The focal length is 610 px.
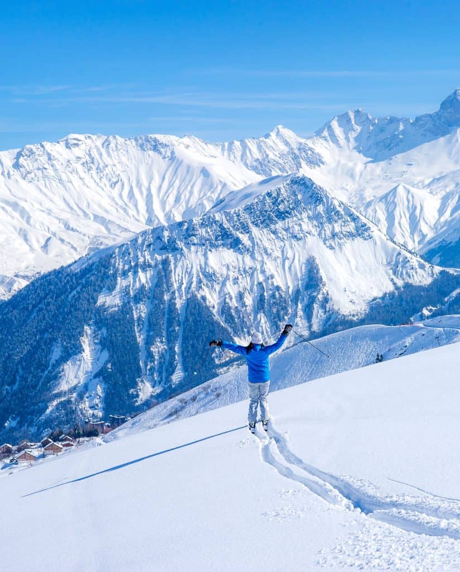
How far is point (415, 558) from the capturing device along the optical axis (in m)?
8.34

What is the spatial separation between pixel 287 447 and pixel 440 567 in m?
7.14

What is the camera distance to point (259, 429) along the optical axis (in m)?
18.0

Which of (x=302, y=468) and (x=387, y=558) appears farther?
(x=302, y=468)

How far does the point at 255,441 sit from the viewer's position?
54.3 feet

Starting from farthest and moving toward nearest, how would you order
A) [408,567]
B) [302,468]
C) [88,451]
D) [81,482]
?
[88,451], [81,482], [302,468], [408,567]

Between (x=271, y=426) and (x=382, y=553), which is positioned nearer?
(x=382, y=553)

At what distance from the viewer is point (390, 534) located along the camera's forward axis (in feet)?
30.4

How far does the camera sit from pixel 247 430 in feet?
60.2

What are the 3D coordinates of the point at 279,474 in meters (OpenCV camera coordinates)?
(1.05, 4.00, 13.05)

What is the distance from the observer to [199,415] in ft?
83.7

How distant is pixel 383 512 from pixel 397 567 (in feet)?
6.48

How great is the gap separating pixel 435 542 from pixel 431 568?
91cm

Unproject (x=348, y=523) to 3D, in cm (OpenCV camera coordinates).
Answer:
(188, 378, 979)

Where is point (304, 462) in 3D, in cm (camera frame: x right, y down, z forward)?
(164, 387, 1349)

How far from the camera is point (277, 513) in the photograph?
10516 millimetres

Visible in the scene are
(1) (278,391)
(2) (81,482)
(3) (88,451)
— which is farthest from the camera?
(1) (278,391)

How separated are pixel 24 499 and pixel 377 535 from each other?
10465 millimetres

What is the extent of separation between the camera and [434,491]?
34.2 feet

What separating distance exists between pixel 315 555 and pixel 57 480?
36.1 ft

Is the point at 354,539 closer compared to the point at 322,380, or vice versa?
the point at 354,539

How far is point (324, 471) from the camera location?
12.5m

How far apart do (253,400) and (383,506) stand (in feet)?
27.6
